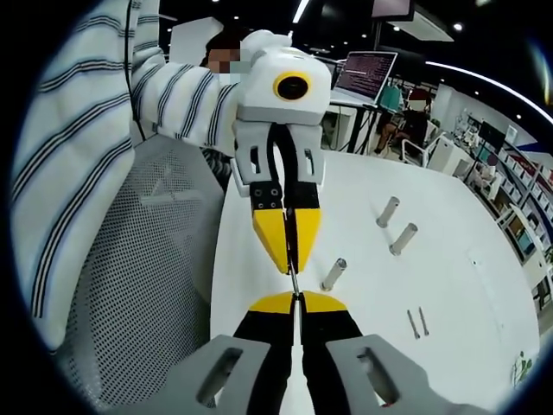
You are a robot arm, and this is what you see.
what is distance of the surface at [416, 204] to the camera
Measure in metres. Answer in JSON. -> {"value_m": 0.411}
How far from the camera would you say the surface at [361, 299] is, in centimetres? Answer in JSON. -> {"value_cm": 21.9}
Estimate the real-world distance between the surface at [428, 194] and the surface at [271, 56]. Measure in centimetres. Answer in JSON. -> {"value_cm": 60.3}
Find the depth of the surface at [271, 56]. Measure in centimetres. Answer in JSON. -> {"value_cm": 9.3}
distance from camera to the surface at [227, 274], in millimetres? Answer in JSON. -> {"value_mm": 227}
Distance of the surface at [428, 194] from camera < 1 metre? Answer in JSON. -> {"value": true}
